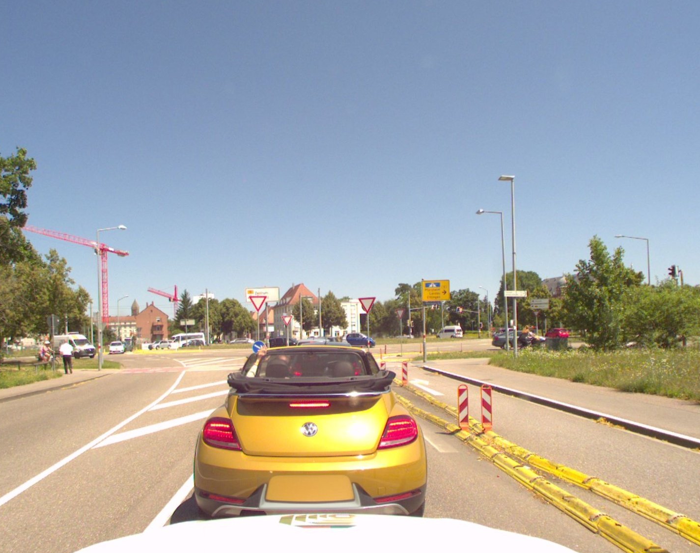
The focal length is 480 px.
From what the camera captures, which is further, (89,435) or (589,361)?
(589,361)

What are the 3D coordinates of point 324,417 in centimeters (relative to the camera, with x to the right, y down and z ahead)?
(-20, 104, 345)

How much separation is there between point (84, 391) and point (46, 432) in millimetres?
8737

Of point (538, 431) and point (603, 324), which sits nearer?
point (538, 431)

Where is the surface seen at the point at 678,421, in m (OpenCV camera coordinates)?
(5.03, 2.24, 7.58)

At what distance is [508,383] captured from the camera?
1354 cm

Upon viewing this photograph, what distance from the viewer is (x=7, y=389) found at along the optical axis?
15.6 metres

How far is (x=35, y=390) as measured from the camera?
15286 mm

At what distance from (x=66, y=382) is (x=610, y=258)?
25.3m

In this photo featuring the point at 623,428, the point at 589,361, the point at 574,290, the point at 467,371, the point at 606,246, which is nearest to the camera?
the point at 623,428

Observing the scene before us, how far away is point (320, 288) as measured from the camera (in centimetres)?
7692

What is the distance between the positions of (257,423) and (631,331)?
87.8ft

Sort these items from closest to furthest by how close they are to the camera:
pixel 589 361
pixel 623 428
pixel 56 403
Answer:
pixel 623 428 → pixel 56 403 → pixel 589 361

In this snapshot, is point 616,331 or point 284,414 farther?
point 616,331

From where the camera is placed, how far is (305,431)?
3.35 m

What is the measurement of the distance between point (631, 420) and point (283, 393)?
270 inches

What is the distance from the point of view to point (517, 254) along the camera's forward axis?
21.8 metres

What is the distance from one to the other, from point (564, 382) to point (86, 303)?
34911mm

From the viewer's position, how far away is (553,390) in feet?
38.2

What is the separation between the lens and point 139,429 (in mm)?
7787

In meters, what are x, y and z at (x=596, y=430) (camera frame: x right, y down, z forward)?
(3.76, 2.38, 7.44)

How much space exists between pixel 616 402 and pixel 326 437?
841cm

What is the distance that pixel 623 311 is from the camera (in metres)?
25.4
